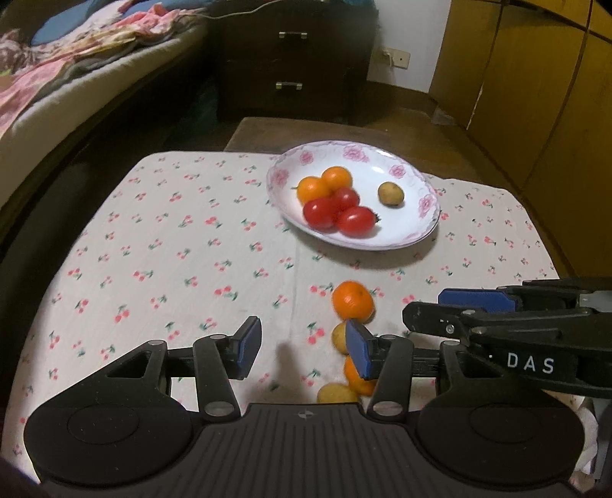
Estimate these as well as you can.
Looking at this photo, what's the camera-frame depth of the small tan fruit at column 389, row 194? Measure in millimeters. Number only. 296
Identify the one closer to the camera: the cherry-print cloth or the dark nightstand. cherry-print cloth
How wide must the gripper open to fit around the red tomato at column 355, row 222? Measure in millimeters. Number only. 35
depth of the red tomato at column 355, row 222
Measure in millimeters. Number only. 260
